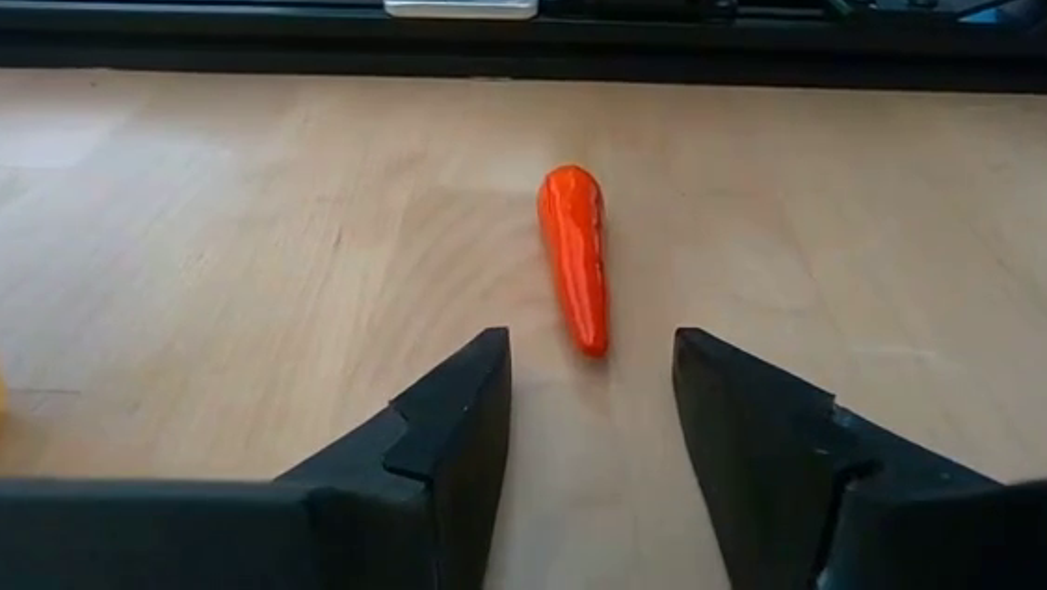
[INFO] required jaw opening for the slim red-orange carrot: 11 millimetres.
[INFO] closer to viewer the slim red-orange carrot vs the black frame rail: The slim red-orange carrot.
